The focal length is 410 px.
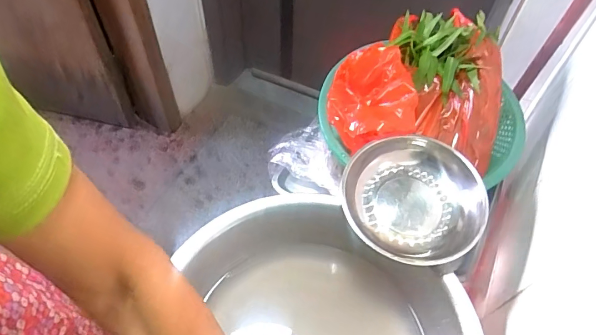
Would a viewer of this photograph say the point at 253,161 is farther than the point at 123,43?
Yes

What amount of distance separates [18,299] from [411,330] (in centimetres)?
49.9

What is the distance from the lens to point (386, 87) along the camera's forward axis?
725 millimetres

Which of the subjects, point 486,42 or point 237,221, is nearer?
point 237,221

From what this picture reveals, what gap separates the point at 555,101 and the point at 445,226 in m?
0.48

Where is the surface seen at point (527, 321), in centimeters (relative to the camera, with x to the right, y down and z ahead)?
(31.6, 21.2, 56.6)

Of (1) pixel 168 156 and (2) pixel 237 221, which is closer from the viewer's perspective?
(2) pixel 237 221

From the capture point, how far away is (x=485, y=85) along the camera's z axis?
0.70m

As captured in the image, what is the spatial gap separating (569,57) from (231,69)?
1302mm

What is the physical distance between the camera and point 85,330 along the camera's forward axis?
51.3 centimetres

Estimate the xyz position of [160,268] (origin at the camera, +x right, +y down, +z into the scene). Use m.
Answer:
(-0.093, 0.068, 0.278)

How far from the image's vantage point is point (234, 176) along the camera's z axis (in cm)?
149.1

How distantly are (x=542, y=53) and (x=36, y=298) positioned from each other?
3.021 feet

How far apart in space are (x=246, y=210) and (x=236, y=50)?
129.6 cm

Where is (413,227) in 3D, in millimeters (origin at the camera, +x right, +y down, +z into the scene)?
(173, 90, 617)

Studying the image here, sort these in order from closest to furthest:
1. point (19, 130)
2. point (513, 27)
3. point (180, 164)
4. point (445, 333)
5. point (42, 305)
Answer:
point (19, 130)
point (42, 305)
point (445, 333)
point (513, 27)
point (180, 164)

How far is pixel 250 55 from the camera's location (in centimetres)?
176.7

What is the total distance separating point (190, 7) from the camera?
1.47m

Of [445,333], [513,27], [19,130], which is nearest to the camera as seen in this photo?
[19,130]

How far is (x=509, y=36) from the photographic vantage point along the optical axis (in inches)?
37.14

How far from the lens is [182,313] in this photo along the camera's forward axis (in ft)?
0.94

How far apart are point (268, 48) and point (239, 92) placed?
22.8 cm

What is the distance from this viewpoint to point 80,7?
1.23 metres
